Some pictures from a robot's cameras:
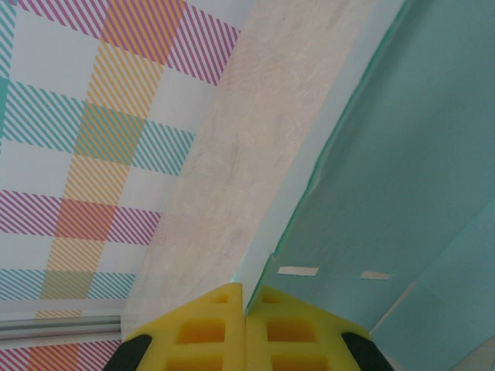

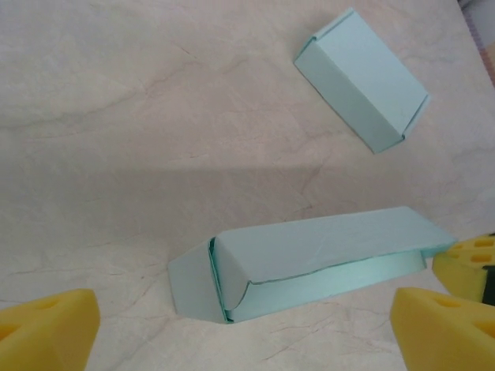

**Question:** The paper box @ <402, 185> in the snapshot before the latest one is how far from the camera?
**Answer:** 10.8 centimetres

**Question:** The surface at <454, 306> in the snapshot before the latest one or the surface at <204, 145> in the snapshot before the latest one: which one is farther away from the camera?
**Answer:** the surface at <204, 145> in the snapshot before the latest one

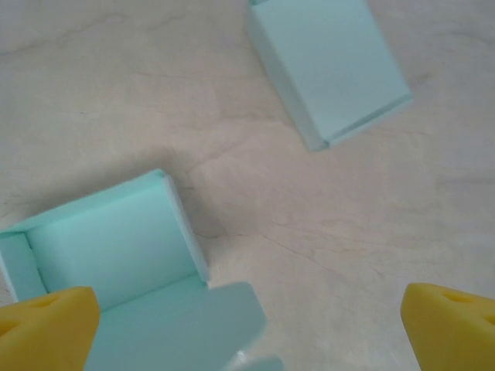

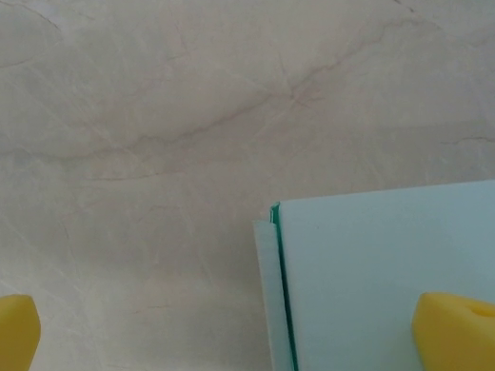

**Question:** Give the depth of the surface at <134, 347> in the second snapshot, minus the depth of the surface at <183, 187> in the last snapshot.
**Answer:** 4.8 centimetres

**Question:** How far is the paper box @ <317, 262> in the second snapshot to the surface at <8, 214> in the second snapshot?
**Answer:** 20.4 centimetres

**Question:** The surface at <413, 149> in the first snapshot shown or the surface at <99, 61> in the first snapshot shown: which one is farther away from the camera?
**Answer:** the surface at <99, 61> in the first snapshot shown

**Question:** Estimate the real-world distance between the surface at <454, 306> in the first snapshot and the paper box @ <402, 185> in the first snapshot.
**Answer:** 8.3 centimetres

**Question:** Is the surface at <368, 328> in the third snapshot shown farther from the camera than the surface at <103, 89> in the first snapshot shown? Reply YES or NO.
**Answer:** NO

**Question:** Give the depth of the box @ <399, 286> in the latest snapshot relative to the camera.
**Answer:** 10.3 centimetres

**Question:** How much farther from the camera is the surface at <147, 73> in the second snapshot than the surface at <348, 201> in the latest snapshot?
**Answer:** 16.7 centimetres

